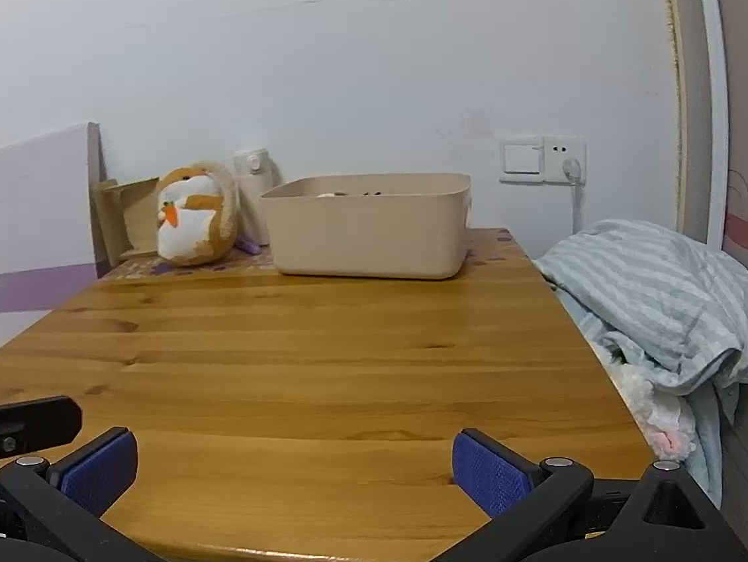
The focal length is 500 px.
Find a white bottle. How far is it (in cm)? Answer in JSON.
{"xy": [255, 171], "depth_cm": 85.6}
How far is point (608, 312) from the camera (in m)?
0.56
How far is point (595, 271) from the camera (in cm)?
61.2
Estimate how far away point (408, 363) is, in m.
0.46
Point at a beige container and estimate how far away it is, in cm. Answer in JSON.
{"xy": [387, 224], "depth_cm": 62.9}
